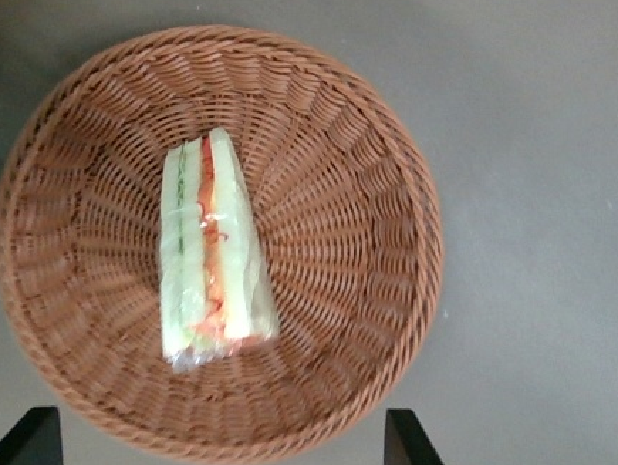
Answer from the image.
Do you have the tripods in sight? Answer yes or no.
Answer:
no
Locate the basket and estimate the distance from the camera (centimetres). If it isn't there, say "null".
Answer:
(348, 376), 38.6 centimeters
What distance is there between the surface at (78, 381) and the surface at (290, 266)? Measure in centimetres.
Answer:
approx 16.9 centimeters
Estimate depth: the surface at (488, 340). Measure in centimetres.
Answer:
Approximately 42.8 centimeters.
